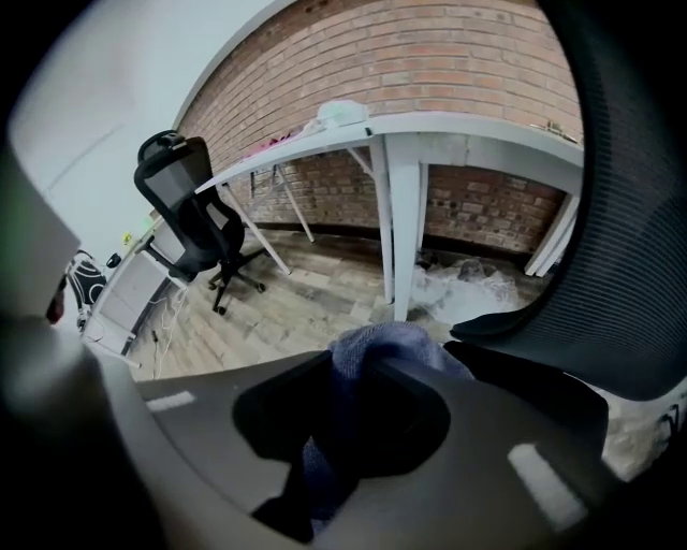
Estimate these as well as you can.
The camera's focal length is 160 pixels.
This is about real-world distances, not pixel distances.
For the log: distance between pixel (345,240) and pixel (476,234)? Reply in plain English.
Roughly 86.7 cm.
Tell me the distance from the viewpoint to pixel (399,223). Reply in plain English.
It's about 32.2 cm away.
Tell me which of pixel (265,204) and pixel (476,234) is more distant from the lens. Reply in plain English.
I'd go with pixel (265,204).
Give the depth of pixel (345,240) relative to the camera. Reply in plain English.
It's roughly 121.2 cm from the lens.
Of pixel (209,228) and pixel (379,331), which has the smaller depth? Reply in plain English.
I'd say pixel (379,331).
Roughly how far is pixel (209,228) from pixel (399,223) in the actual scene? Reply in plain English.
I'd say 97.3 cm.
